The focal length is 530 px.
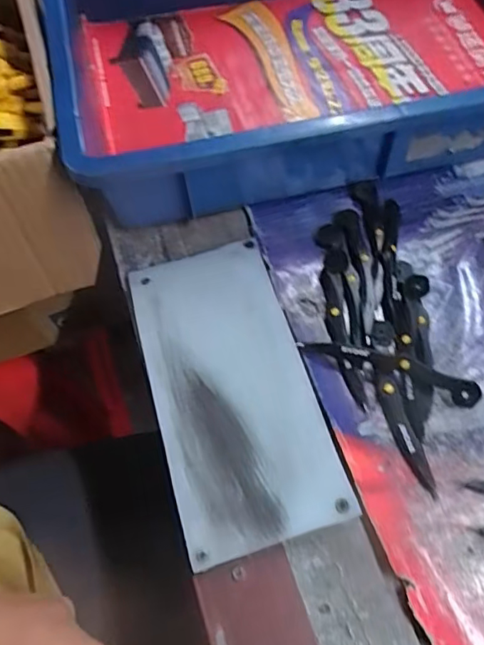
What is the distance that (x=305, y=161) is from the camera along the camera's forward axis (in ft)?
1.192

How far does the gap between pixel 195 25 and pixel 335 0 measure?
142 mm

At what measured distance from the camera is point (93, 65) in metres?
0.467

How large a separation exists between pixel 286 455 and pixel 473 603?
126mm

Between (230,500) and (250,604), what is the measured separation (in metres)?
0.053

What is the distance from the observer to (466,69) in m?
0.476

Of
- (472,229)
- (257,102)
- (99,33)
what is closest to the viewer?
(472,229)

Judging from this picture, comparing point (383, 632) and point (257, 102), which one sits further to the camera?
point (257, 102)

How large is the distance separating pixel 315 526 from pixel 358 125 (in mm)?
250

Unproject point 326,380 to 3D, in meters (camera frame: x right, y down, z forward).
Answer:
(0.056, 0.037, 0.334)

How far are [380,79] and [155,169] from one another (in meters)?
0.260

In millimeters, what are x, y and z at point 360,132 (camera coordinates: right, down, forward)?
(80, -127, 345)

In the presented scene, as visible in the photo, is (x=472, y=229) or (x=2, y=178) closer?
(x=2, y=178)

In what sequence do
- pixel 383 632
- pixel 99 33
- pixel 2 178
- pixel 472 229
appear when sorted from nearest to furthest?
pixel 383 632
pixel 2 178
pixel 472 229
pixel 99 33

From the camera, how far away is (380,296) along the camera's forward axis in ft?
1.177

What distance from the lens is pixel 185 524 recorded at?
290 mm

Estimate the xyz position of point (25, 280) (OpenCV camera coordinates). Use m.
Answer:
(-0.155, -0.031, 0.406)

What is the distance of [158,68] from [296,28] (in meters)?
0.140

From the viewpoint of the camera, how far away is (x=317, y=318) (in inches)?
14.05

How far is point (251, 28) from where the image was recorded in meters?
0.505

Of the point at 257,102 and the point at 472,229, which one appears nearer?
the point at 472,229

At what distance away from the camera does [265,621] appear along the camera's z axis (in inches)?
10.68

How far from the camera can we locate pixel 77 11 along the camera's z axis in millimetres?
501
